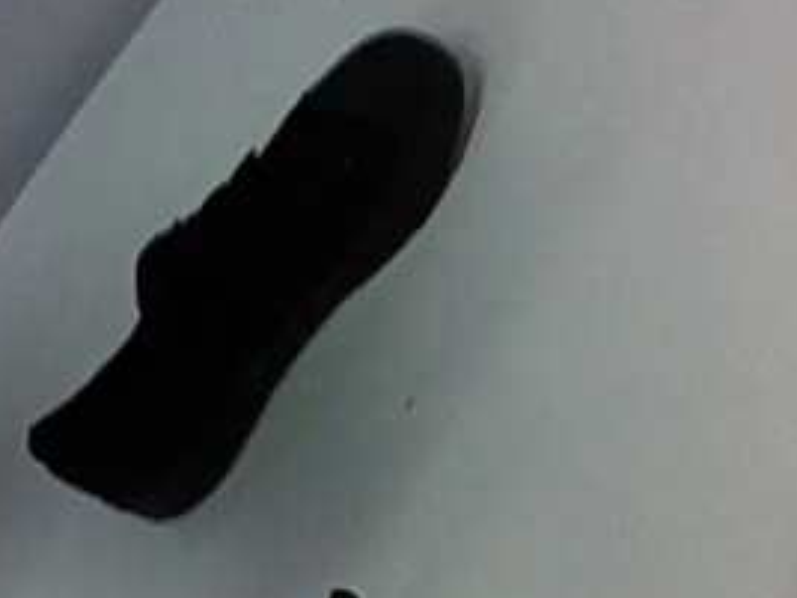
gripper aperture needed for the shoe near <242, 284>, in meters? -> 0.070 m
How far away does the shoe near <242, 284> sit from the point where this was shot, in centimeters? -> 41.5 cm
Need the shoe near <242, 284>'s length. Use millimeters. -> 244 mm
